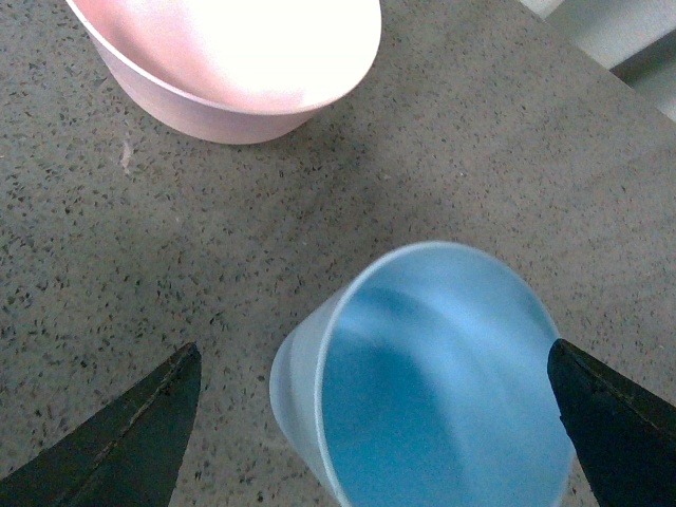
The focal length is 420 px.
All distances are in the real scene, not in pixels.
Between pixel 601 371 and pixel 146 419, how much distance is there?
0.295 feet

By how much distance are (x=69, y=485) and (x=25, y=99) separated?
15.0 centimetres

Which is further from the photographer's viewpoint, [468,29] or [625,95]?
[625,95]

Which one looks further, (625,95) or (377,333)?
(625,95)

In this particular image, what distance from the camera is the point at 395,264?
0.340 ft

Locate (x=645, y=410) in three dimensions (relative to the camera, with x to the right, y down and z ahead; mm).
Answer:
(55, 27, 74)

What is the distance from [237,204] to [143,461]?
11.4 centimetres

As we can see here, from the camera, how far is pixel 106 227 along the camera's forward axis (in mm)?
151

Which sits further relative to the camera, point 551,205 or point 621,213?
point 621,213

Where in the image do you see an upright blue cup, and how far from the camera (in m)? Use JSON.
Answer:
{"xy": [434, 401], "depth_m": 0.153}

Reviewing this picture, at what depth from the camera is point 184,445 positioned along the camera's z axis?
0.09 meters

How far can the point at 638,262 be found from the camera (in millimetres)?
271

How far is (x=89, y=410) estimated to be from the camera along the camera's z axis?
13.5 cm

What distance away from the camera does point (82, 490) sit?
6.0cm

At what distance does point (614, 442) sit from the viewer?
80 millimetres

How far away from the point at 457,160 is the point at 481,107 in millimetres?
45

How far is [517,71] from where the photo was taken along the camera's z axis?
10.70 inches

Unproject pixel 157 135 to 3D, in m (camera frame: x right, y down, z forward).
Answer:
(-0.072, -0.049, 0.167)
